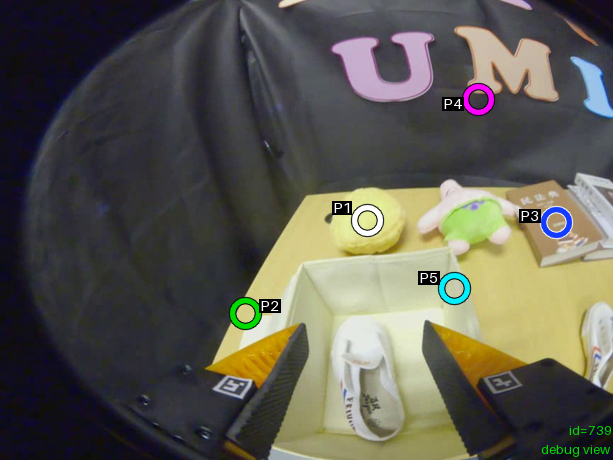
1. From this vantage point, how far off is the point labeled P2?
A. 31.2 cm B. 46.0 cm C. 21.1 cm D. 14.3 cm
B.
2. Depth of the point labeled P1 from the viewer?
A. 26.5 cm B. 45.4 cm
B.
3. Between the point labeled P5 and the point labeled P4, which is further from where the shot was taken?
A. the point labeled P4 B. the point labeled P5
A.
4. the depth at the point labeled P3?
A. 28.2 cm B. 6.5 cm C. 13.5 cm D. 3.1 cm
A.
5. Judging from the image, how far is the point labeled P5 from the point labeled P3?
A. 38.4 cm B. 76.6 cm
A.
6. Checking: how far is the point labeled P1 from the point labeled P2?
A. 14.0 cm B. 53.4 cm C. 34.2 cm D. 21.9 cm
C.
